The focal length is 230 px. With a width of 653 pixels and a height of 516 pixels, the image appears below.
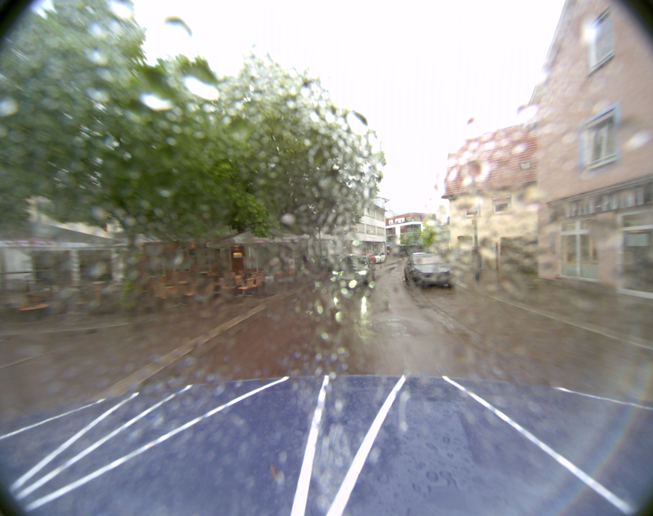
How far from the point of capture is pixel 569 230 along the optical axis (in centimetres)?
789

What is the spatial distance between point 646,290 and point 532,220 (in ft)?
32.5

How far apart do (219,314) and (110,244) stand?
5118 millimetres

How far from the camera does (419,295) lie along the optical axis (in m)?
9.66

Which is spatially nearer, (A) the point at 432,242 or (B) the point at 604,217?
(B) the point at 604,217

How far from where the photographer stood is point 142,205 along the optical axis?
5727 mm

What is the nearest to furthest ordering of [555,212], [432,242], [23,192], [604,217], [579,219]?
[23,192] → [604,217] → [579,219] → [555,212] → [432,242]

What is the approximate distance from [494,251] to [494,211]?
4444 mm

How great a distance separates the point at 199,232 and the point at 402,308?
7.17m

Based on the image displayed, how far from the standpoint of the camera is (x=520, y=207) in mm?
16185

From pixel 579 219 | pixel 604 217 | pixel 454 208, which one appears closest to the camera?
pixel 604 217

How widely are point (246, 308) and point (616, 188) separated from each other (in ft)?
36.7

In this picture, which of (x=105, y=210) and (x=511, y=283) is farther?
(x=511, y=283)

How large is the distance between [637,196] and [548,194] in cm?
330

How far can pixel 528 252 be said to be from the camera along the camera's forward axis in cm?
1216

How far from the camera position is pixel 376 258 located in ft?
93.5

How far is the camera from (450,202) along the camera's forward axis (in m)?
18.3

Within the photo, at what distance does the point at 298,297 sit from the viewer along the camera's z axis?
925cm

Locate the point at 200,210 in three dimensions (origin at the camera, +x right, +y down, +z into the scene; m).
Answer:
(-4.87, -1.93, 8.75)

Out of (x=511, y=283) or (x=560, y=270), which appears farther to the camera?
(x=511, y=283)

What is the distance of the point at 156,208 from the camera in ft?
21.4

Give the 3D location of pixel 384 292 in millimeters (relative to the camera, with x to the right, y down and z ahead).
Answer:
(2610, 1459, 10619)

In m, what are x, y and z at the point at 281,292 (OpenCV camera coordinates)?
(-2.05, 1.41, 10.17)
